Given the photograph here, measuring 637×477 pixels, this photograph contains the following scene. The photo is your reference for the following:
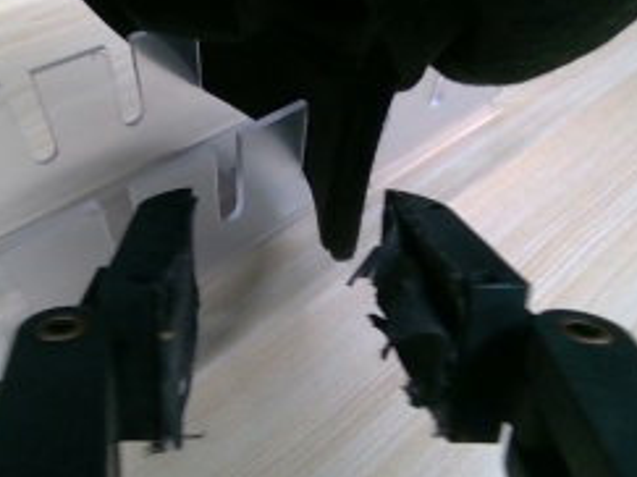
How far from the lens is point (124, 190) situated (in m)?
0.148

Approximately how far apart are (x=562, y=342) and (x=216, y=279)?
0.162 meters

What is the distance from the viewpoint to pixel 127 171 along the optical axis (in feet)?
0.767

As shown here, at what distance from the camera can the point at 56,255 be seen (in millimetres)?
146

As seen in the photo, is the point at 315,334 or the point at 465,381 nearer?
the point at 465,381

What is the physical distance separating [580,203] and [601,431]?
24.2 cm

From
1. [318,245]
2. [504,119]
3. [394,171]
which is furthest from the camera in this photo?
[504,119]

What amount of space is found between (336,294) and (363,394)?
0.040 m

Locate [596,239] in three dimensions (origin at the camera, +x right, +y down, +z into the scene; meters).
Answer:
(0.120, 0.000, 0.267)

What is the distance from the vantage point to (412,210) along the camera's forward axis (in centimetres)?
10.5

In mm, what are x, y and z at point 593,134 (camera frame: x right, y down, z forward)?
(143, -55, 317)

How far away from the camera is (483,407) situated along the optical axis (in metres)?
0.085

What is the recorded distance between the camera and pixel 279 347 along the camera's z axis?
0.207 metres

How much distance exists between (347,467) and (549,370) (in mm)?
129

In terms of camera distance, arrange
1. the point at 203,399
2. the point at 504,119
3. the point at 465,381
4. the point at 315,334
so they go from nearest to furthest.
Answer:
the point at 465,381 → the point at 203,399 → the point at 315,334 → the point at 504,119

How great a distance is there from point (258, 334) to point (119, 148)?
9.4 centimetres

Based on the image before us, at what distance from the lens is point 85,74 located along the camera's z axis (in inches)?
7.46

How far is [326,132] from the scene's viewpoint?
18.2 cm

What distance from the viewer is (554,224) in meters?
0.270

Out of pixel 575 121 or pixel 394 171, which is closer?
pixel 394 171

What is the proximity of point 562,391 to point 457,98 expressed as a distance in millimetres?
229

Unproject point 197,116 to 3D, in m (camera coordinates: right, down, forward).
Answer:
(-0.054, -0.054, 0.245)

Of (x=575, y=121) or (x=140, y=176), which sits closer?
(x=140, y=176)
